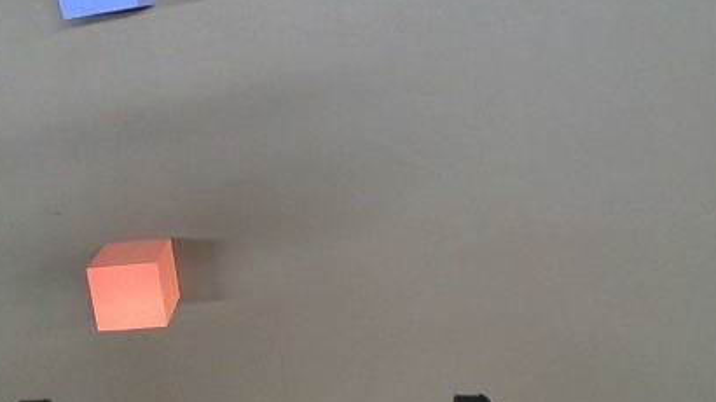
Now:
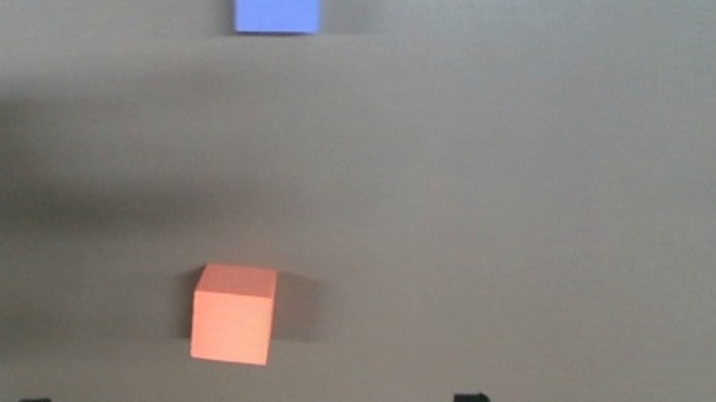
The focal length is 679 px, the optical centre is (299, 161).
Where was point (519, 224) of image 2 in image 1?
[385, 152]
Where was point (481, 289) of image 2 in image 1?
[364, 220]
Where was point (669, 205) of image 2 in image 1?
[522, 108]
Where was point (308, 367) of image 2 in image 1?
[221, 325]
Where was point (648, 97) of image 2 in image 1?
[477, 8]
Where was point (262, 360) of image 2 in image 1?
[163, 322]
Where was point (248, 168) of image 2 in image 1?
[122, 147]
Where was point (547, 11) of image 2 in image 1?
out of view
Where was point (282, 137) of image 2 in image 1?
[145, 112]
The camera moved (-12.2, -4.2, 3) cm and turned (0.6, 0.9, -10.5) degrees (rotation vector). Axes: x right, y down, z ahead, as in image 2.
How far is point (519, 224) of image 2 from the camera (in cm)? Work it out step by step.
Match in image 1: (385, 152)
Lens distortion: small
Corrected for the turn = (385, 152) rotated by (-0.6, -0.9, 10.5) degrees = (374, 174)
Parallax in x = 374 - 519 = -145 px
Pixels from centre = 374 - 299 = 75 px
Depth = (focal length * move right - pixels from centre * move ahead) / parallax = (679 * (-12.2) - 75 * 3) / (-145) = (-8283.8 - 225) / (-145) = -8508.8 / (-145) = 58.7 cm
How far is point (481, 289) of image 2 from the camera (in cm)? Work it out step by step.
Match in image 1: (364, 220)
Lens distortion: small
Corrected for the turn = (364, 220) rotated by (-0.6, -0.9, 10.5) degrees = (341, 237)
Parallax in x = 341 - 481 = -140 px
Pixels from centre = 341 - 299 = 42 px
Depth = (focal length * move right - pixels from centre * move ahead) / parallax = (679 * (-12.2) - 42 * 3) / (-140) = (-8283.8 - 126) / (-140) = -8409.8 / (-140) = 60.1 cm
